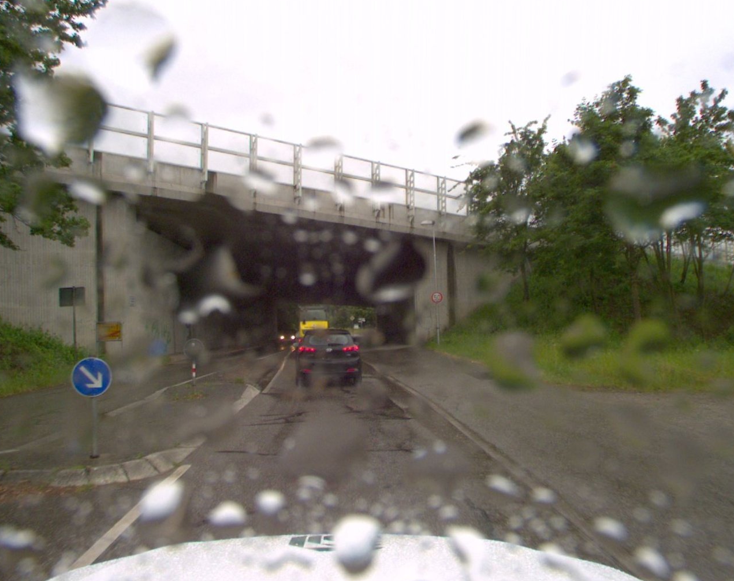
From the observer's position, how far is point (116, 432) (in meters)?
5.78

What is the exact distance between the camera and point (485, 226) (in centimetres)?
3221

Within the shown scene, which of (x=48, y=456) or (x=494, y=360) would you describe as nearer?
(x=48, y=456)

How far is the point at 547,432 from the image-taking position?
7.63 metres

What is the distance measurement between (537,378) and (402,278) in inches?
1117

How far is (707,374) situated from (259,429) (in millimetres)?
9567

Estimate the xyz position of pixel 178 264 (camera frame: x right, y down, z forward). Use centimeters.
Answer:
(-1122, -148, 3239)

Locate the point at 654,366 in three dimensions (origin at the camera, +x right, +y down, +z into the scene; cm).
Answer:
(642, 170, 1305)

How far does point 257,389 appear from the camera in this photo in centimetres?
1292

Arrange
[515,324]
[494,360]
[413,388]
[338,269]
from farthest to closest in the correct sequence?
[338,269] → [515,324] → [494,360] → [413,388]

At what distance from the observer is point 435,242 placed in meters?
35.7

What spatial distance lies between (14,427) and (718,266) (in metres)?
56.9

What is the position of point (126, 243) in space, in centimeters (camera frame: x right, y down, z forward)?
(-1102, -211, 2499)

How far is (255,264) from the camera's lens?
45251 mm

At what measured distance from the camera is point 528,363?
634 inches

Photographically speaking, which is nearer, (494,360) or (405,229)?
(494,360)

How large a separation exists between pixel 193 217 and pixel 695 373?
2281 centimetres

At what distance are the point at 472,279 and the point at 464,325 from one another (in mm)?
5586

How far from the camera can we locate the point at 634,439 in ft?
23.1

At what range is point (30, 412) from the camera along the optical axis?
220 inches

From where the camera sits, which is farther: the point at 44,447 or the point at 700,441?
the point at 700,441

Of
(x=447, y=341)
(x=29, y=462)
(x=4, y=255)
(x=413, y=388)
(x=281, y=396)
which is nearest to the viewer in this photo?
(x=29, y=462)

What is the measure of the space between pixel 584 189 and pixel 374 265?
2519cm
